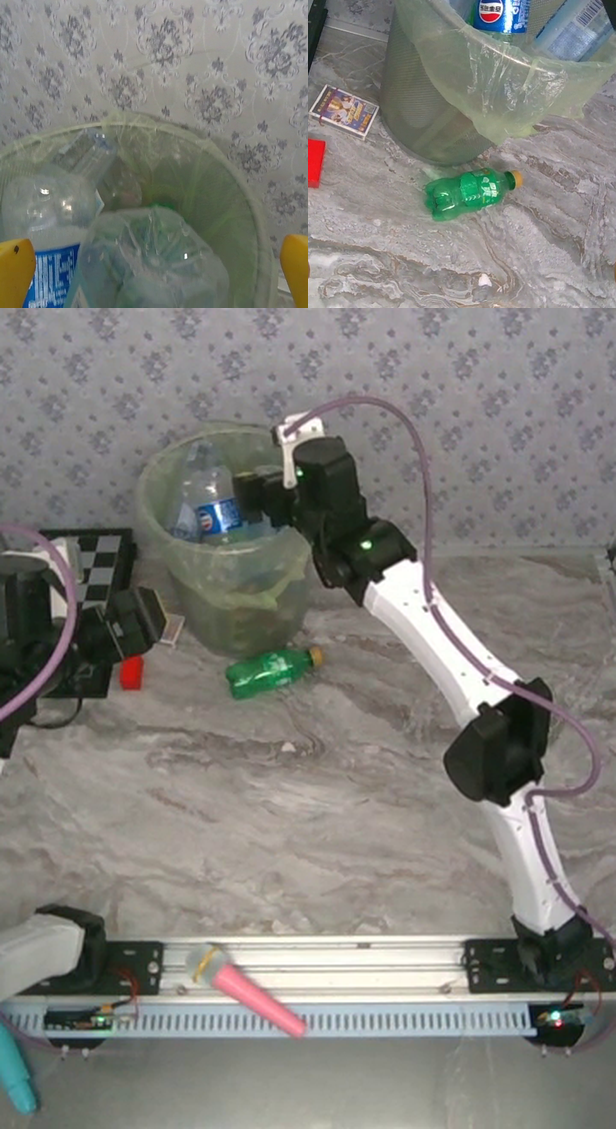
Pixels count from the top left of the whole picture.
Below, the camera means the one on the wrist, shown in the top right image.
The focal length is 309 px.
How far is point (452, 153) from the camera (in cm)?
46.3
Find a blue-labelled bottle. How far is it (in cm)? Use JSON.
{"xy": [503, 8], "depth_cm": 30.2}
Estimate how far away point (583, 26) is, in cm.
31.0
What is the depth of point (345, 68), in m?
0.525
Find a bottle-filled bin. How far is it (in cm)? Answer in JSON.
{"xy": [413, 92], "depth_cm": 37.4}
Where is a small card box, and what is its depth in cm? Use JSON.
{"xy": [343, 111], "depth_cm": 46.9}
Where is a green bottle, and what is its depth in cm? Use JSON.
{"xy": [468, 192], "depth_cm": 44.3}
